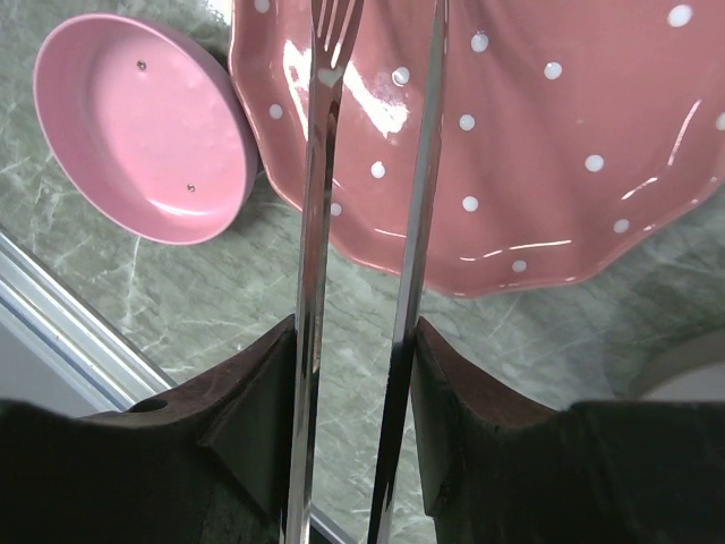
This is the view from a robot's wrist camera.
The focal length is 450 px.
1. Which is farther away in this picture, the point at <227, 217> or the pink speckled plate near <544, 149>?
the point at <227, 217>
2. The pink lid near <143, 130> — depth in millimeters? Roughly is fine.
around 237 mm
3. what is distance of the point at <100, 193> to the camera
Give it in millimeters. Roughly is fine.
around 244 mm
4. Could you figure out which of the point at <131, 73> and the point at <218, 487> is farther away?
the point at <131, 73>
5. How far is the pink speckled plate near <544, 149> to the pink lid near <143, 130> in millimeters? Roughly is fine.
around 202 mm
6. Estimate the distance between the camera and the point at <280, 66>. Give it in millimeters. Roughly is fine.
around 198 mm
